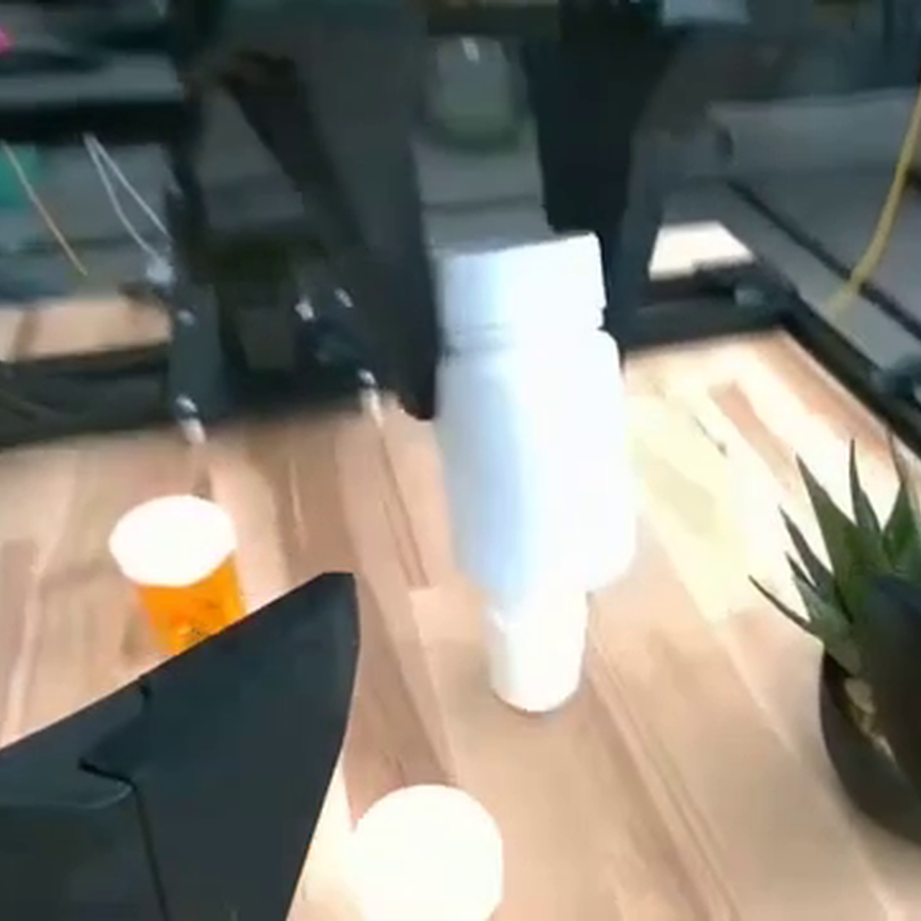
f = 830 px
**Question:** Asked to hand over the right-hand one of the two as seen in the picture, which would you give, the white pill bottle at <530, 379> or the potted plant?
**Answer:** The potted plant

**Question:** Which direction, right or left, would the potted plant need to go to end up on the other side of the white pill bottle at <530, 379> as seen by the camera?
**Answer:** Left

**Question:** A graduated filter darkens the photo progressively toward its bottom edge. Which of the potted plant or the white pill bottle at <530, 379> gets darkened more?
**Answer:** The potted plant

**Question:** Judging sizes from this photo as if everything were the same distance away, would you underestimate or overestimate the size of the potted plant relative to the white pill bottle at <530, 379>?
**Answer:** Underestimate

